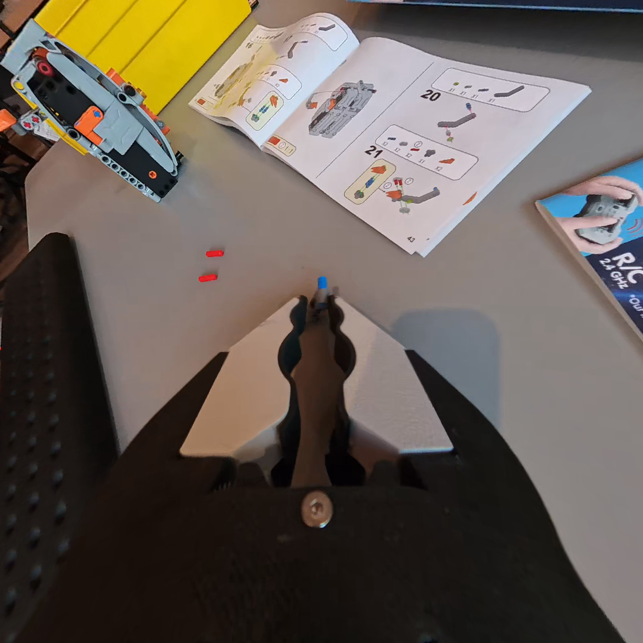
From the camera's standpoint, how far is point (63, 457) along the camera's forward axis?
0.591 feet

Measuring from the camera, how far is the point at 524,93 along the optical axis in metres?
0.157

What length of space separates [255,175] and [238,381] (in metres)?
0.213

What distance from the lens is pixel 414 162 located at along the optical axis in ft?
0.565

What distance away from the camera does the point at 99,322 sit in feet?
0.833

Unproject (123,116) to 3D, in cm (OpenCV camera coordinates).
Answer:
(-16.6, -17.2, 22.7)

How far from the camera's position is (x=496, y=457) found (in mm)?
62

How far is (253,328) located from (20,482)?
197 millimetres

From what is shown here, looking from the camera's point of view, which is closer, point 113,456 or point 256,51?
point 113,456

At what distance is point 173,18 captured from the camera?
310 millimetres

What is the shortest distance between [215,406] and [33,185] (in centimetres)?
66.4

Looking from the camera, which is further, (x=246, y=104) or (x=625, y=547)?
(x=246, y=104)

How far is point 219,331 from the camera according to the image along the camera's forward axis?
19.2cm

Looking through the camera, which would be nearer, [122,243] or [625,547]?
[625,547]

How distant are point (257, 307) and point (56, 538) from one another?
0.586 feet

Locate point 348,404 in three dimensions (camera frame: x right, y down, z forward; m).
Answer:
(0.007, 0.023, 0.076)

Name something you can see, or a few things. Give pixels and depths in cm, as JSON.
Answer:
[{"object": "blue pin", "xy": [321, 282], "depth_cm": 15.4}, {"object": "tabletop", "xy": [452, 295], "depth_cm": 13.8}]

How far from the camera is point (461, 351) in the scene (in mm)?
128
